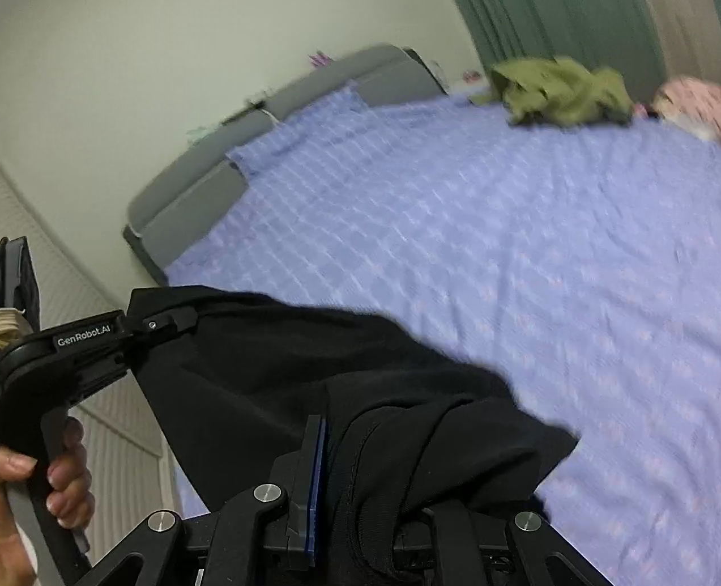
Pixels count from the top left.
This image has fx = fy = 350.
Is the camera more than 230 cm away from the point at x=283, y=76? nope
Give me the range from the camera to the point at x=199, y=99. Reply in plain English. Roughly 155.1 cm from the viewpoint.
Camera-to-point at x=268, y=254 range? Reply in plain English. Its depth is about 104.4 cm.
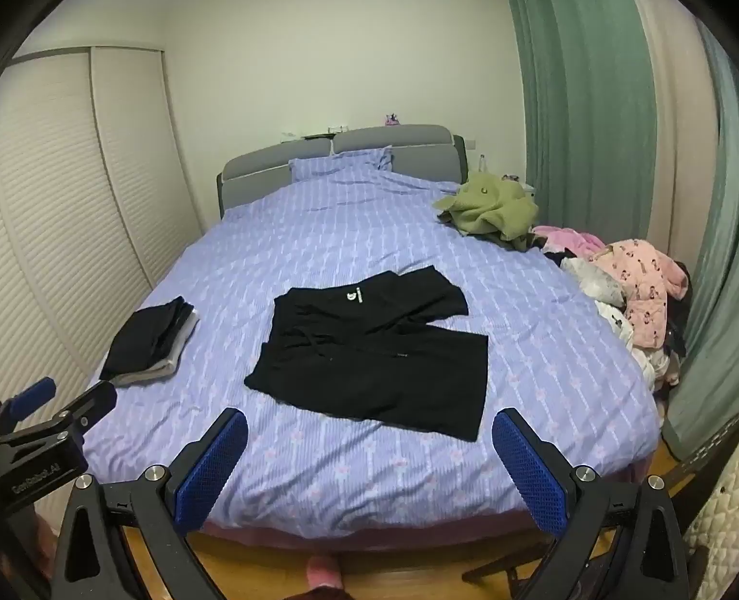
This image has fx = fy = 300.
Is the camera more than 30 cm away from the point at x=573, y=351? yep
Give me the range from the camera to the point at x=322, y=335. Reply in plain English. Roughly 70.4 cm from the viewpoint.
Camera-to-point at x=442, y=134 range? Reply in plain English. Its depth is about 191.0 cm.
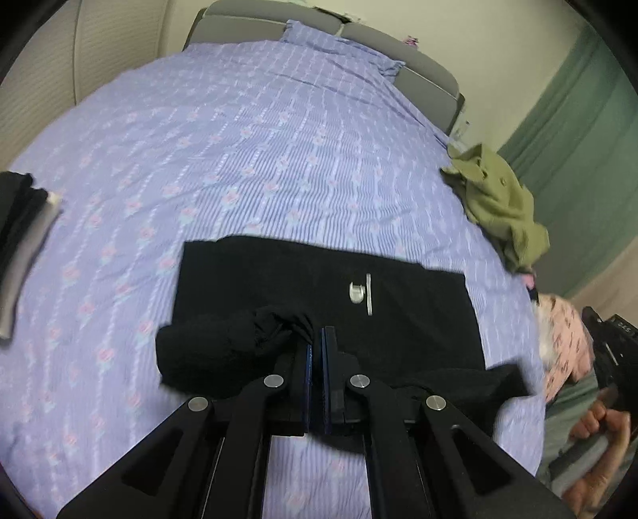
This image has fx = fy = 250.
Is the camera more than 27 cm away from the point at x=169, y=105? yep
Give me the range from the camera to the point at x=395, y=229. Reply in plain English. Roughly 45.5 cm from the viewpoint.
Camera-to-point at x=277, y=188 range? Reply in plain English. Its depth is about 38.9 cm.
